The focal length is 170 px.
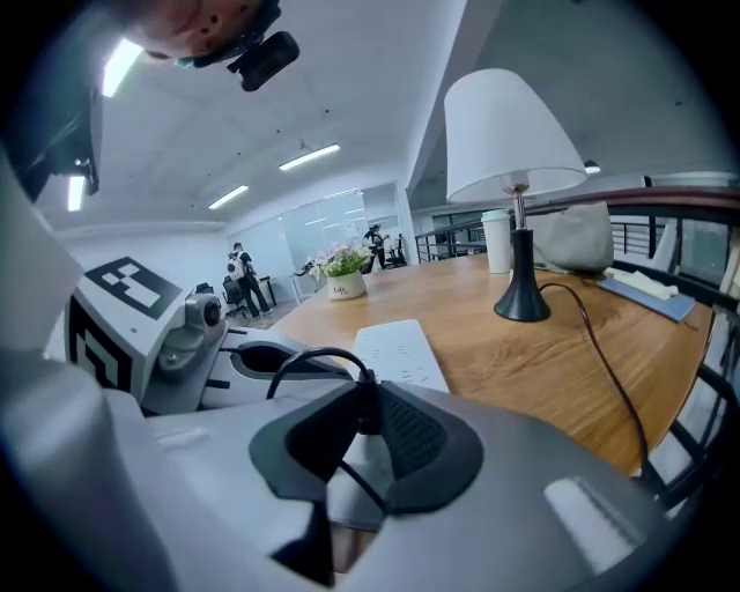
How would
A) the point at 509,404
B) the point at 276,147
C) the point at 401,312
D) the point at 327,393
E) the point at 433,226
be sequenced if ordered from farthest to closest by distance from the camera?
the point at 433,226, the point at 276,147, the point at 401,312, the point at 509,404, the point at 327,393

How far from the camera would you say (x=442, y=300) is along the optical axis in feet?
1.230

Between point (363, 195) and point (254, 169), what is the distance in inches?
107.08

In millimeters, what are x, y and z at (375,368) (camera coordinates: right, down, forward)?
(6, 71, 163)

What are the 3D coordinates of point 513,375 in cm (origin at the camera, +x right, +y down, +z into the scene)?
(14.6, 8.0, 13.7)

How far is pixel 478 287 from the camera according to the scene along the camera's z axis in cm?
40.0

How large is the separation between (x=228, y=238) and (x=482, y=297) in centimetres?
619.8

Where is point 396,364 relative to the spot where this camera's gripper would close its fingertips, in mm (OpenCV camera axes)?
(33, 14, 55)

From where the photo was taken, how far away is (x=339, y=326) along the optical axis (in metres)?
0.358

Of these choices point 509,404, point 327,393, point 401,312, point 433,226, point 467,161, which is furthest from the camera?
point 433,226

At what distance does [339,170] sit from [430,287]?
4.294 m

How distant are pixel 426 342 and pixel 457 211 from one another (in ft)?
21.994

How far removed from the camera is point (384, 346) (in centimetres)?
19.7

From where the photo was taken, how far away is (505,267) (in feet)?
1.485

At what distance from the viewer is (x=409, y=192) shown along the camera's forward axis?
12.521 feet

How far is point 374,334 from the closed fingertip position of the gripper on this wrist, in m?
0.125

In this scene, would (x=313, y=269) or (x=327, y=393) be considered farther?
(x=313, y=269)

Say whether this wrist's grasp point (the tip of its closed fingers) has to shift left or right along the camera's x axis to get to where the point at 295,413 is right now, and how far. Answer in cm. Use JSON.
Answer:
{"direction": "left", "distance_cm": 2.3}

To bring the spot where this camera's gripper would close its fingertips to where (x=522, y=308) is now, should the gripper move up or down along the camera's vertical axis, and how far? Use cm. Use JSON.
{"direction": "up", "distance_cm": 3.4}

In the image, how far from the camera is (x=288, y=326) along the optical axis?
42.0cm

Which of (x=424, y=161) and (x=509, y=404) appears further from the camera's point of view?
(x=424, y=161)

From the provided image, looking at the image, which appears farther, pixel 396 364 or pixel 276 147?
pixel 276 147

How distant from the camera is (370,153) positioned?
10.853ft

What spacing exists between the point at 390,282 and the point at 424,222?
5777 millimetres

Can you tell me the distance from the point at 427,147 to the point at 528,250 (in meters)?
2.653

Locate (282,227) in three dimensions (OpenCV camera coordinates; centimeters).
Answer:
(-222.4, -178.2, 406.2)

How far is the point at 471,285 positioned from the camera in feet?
1.401
